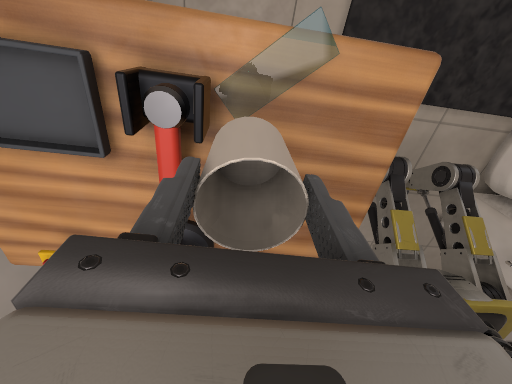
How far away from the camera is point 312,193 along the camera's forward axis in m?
0.135

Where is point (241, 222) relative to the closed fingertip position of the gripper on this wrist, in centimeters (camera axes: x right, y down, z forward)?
(-0.8, 3.2, 2.2)

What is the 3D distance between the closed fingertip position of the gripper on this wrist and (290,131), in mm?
175

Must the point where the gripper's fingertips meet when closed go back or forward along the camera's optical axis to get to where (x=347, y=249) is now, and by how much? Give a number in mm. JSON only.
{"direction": "back", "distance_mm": 57}

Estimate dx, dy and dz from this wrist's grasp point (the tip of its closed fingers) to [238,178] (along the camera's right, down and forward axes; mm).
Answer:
(-14, -4, 64)

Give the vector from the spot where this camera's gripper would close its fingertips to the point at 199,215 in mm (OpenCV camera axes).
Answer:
(-32, 23, -11)

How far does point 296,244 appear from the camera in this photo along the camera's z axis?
0.418m

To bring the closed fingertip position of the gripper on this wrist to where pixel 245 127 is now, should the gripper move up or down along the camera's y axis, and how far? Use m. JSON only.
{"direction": "up", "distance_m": 0.037}

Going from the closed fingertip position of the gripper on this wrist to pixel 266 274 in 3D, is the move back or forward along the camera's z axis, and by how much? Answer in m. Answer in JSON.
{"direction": "back", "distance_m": 0.092}

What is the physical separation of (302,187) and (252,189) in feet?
0.302

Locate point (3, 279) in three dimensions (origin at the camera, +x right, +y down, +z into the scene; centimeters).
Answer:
(-67.1, 23.3, 61.2)

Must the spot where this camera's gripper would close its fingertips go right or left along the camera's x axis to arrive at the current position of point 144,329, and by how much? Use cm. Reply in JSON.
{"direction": "left", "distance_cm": 1.9}

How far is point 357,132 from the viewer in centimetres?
30.9

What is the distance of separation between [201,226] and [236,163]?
0.084m

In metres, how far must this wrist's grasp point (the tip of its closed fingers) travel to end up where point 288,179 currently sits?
0.042

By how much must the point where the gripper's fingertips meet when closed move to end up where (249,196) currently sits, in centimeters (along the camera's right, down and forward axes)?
(-0.3, 1.2, 5.3)

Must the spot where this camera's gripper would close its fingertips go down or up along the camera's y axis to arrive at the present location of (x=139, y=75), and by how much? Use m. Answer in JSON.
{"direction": "up", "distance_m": 0.111}

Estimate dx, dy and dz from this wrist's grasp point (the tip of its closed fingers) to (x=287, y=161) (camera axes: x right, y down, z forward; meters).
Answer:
(0.021, -0.009, -0.021)

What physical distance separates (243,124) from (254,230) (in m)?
0.078

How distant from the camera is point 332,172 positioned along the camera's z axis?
0.341 m
